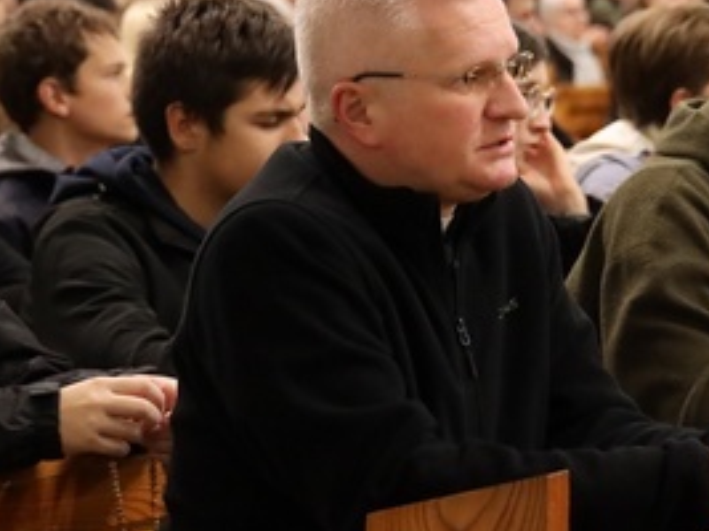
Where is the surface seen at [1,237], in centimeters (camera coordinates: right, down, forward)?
(-65, -5, 443)

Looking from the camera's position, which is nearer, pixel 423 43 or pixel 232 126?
pixel 423 43

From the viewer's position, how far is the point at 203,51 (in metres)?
3.76

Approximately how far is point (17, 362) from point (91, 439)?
0.41 meters

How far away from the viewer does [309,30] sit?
2.49 metres

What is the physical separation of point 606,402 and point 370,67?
486 mm

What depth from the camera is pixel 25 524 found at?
2932mm

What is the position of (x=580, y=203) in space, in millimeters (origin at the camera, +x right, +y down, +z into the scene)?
(416, -115, 4368)

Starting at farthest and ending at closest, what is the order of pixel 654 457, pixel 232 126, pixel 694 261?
pixel 232 126, pixel 694 261, pixel 654 457

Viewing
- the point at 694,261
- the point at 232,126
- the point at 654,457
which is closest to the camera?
the point at 654,457

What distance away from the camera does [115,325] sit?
3674mm

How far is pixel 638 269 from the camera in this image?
10.5ft

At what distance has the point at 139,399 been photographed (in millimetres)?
2898

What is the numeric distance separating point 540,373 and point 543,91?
1670 millimetres

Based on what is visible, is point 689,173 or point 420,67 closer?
point 420,67

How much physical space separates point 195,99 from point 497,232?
4.42ft

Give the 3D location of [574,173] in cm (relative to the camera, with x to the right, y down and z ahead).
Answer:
(44, -18, 477)

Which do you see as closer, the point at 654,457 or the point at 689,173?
the point at 654,457

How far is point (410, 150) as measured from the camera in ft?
7.92

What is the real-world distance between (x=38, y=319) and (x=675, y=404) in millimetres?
1139

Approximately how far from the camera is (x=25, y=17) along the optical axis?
15.6 ft

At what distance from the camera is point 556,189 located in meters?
4.32

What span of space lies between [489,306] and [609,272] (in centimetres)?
80
